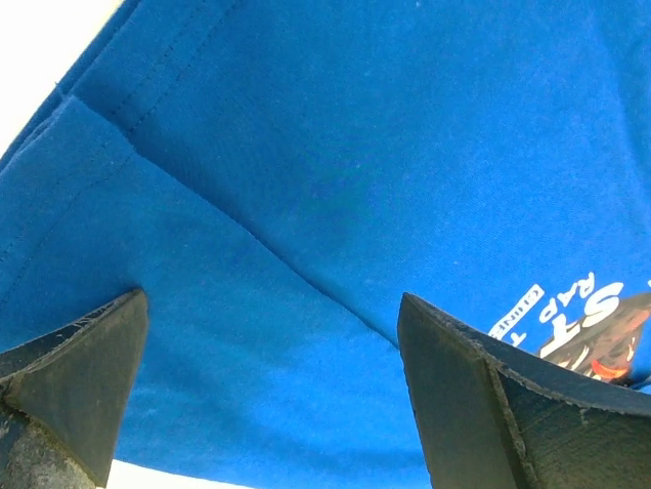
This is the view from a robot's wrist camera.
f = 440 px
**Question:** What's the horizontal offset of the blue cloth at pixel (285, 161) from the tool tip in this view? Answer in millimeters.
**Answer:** Right: 5 millimetres

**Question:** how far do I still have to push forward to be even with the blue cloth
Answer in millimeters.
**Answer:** 34 millimetres

